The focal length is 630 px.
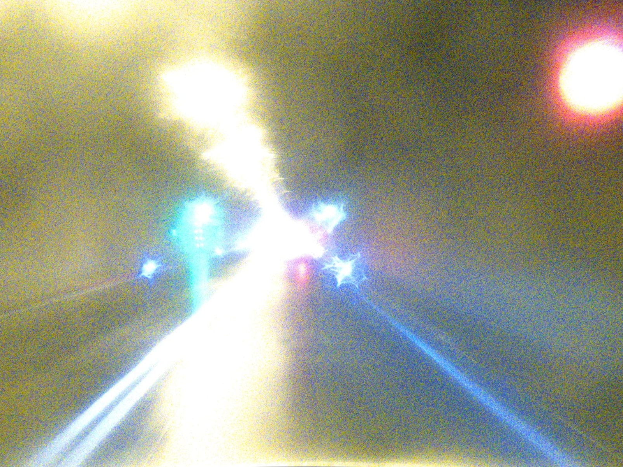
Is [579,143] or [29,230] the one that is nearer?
[579,143]

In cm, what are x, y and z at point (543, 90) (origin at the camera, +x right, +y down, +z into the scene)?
(257, -151, 699)

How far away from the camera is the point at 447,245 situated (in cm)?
1451

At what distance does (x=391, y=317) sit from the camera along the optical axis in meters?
11.6

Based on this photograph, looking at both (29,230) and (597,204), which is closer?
(597,204)

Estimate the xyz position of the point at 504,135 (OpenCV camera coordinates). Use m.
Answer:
(3.26, -1.57, 10.63)

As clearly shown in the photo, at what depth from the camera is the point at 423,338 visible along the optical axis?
9378mm

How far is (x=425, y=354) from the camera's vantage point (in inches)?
328

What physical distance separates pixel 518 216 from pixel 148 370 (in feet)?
20.3

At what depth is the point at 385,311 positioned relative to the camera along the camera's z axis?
12527mm

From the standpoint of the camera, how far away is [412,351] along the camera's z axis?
27.1 feet

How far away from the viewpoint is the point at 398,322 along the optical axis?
11.2 metres

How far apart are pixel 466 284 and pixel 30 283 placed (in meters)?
10.9

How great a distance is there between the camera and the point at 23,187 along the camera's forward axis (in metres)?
15.8

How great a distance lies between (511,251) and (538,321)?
1.61m

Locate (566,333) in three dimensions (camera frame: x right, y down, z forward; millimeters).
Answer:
(3133, 1174, 7760)

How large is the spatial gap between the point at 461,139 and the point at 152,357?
787 centimetres

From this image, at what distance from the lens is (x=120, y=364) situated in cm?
722

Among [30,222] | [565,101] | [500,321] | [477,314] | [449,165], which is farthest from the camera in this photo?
[30,222]

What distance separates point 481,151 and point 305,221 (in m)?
24.7

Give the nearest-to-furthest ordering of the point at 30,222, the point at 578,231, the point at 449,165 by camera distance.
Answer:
1. the point at 578,231
2. the point at 449,165
3. the point at 30,222

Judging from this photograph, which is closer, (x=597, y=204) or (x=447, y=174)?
(x=597, y=204)

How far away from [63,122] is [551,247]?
44.9 feet
